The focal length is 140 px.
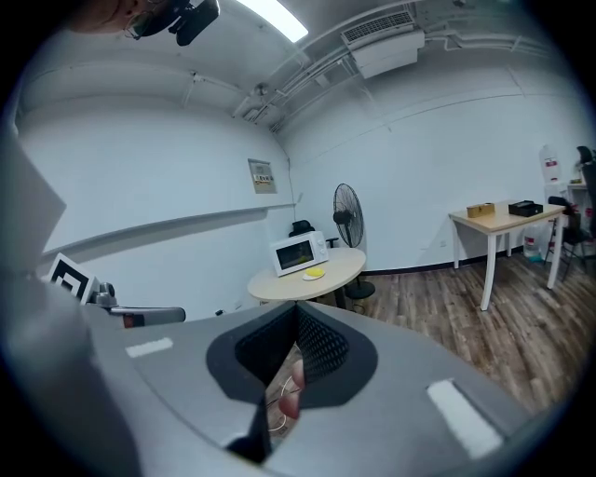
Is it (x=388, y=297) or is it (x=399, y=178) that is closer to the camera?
(x=388, y=297)

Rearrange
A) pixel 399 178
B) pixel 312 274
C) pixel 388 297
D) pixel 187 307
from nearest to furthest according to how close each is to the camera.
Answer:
1. pixel 312 274
2. pixel 187 307
3. pixel 388 297
4. pixel 399 178

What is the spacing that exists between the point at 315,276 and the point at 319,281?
78 mm

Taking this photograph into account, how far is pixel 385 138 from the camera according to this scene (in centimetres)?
155.0

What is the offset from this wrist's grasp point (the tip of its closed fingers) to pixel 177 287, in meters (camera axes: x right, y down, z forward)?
(-1.190, 0.476, 0.973)

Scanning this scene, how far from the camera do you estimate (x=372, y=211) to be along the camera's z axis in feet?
6.189

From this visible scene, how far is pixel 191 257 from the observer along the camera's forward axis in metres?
1.251

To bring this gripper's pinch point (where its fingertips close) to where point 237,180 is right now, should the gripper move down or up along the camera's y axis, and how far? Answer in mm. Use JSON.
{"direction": "up", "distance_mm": 745}

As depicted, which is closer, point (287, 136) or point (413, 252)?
point (413, 252)

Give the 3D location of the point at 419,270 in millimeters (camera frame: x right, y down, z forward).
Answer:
(1729, 532, 1625)

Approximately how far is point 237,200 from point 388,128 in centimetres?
226.6

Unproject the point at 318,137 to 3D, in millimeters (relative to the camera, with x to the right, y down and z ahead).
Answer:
(319, -1625, 2094)

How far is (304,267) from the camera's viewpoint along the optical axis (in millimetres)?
1092

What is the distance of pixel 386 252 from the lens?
1886mm

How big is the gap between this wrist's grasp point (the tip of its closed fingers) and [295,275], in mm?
946

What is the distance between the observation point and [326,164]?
2.132 m

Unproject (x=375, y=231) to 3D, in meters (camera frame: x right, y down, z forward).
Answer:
(1.126, -0.032, 1.919)

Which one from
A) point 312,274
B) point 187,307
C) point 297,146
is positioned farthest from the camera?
point 297,146

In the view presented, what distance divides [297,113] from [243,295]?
3141mm

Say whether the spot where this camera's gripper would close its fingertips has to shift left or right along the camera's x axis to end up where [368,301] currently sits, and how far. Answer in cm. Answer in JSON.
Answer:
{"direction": "right", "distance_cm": 82.8}

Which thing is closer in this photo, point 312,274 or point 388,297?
point 312,274

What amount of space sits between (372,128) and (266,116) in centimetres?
174.6

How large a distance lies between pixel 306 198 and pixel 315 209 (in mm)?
247

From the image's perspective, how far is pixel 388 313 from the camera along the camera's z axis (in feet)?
3.844

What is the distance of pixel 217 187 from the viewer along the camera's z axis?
1453 millimetres

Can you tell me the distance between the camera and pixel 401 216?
167.3cm

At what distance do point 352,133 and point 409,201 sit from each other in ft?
4.214
